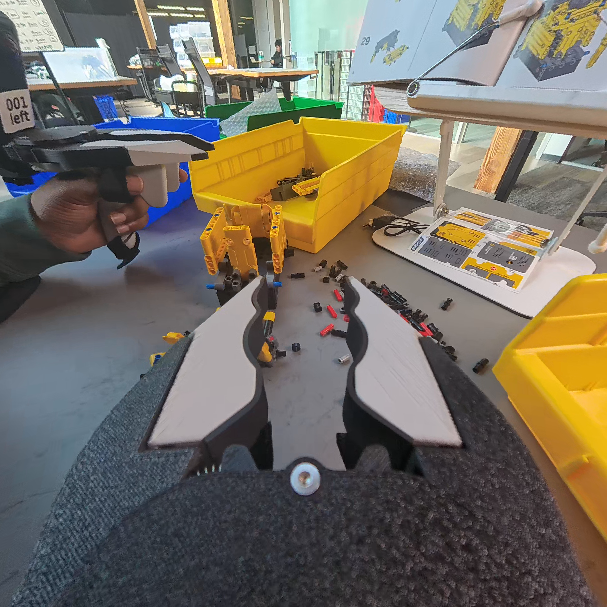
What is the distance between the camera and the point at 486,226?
Approx. 37.0cm
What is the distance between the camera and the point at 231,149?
Approx. 41.5cm
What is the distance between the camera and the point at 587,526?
Approx. 14.2cm
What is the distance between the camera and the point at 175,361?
Approx. 8.3cm
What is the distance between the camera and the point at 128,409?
Approx. 6.9cm
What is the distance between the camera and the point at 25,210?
Approx. 25.9cm
